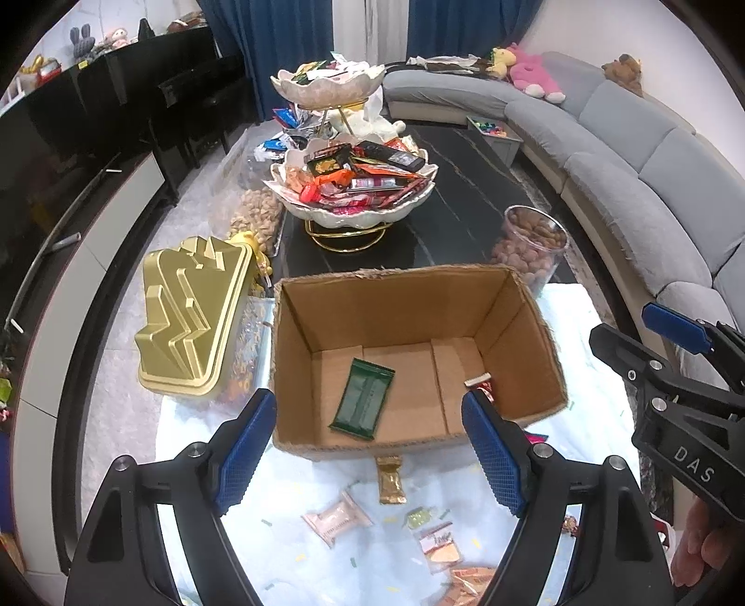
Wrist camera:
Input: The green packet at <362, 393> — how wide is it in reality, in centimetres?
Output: 4.9
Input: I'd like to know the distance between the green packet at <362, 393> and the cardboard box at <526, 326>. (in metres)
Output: 0.195
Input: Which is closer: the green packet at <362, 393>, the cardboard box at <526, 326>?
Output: cardboard box
